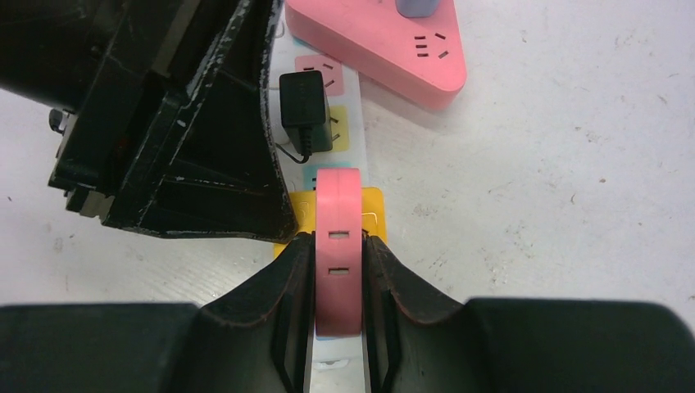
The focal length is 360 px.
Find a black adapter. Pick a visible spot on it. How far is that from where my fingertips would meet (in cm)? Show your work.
Where the fingertips would meet: at (337, 239), depth ≈ 14.9 cm
Black adapter: at (305, 110), depth ≈ 20.3 cm
Ahead = object depth - fingertip depth = 20.3 - 14.9 = 5.4 cm
Right of the fingertips ≈ -2.0 cm
Down from the fingertips ≈ -6.7 cm
Straight-line distance = sqrt(ahead^2 + right^2 + down^2) = sqrt(5.4^2 + (-2.0)^2 + (-6.7)^2) = 8.8 cm
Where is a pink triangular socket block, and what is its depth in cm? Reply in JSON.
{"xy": [404, 51], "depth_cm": 23.4}
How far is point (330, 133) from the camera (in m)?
0.228
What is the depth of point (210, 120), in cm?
12.7
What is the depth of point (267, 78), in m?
0.122
